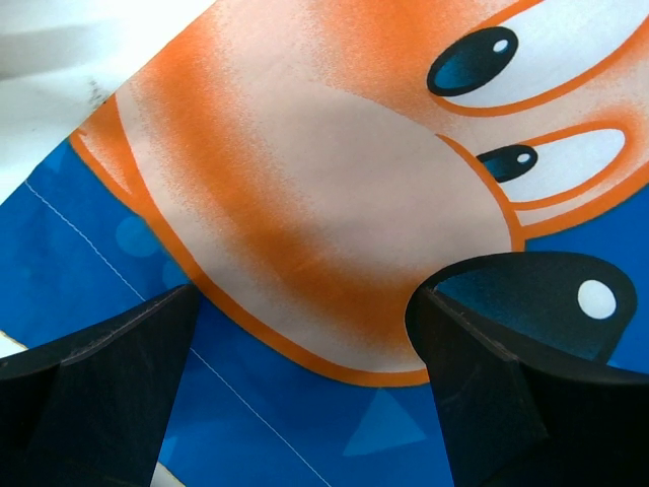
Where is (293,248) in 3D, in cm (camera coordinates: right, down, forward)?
(-1.0, -0.1, 14.6)

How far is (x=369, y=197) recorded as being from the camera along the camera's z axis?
14.1cm

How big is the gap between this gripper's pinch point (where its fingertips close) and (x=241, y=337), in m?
0.031

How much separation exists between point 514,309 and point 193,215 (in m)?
0.129

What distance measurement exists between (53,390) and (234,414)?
0.332 feet

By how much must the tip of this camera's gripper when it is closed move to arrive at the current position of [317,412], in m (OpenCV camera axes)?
(0.004, 0.051, 0.015)

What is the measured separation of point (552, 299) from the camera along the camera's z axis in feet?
0.513

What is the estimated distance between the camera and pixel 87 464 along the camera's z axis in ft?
0.270

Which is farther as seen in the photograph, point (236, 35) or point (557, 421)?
point (236, 35)

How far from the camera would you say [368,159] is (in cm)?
13.8

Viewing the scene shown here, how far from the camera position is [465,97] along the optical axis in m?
0.137

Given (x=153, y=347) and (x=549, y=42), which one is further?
(x=549, y=42)

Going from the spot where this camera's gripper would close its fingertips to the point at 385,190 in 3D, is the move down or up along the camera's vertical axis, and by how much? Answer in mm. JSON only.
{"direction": "up", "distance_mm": 38}

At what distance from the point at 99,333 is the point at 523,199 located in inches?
5.67

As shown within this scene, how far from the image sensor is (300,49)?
130 mm

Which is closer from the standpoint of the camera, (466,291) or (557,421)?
(557,421)

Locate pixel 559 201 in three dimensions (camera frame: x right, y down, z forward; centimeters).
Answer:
(8.9, -1.8, 14.7)

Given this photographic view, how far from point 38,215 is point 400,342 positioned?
0.143m

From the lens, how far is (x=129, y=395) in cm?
9.9

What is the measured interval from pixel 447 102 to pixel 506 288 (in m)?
0.074

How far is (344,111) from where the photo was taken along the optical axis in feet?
0.441

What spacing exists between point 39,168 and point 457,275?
0.157 meters

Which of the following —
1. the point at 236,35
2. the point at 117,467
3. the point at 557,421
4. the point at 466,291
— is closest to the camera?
the point at 557,421

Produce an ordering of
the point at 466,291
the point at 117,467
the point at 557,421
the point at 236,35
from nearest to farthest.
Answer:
the point at 557,421
the point at 117,467
the point at 236,35
the point at 466,291

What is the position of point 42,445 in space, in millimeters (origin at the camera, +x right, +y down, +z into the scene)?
(-49, 34, 69)

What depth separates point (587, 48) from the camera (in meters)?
0.135

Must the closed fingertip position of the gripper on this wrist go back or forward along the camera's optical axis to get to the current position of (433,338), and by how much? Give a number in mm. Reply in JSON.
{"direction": "back", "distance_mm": 21}
